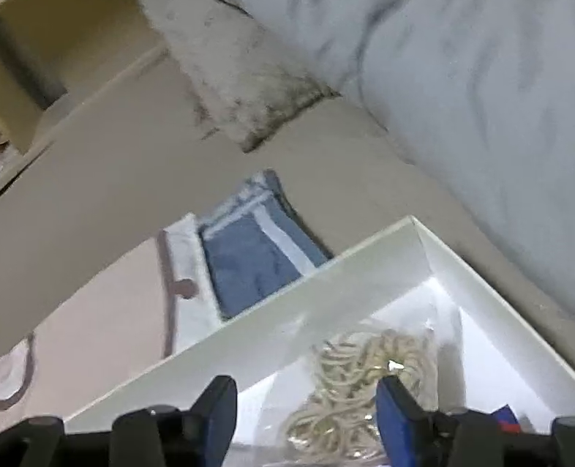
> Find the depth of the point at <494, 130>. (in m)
Roughly 0.28 m
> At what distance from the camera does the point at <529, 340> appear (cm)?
Roughly 22 cm
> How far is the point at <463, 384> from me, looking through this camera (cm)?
Roughly 26 cm
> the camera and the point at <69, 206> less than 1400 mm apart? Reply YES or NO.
YES
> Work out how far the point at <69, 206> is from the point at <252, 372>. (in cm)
Roughly 49 cm
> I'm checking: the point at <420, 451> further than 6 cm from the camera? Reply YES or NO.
YES
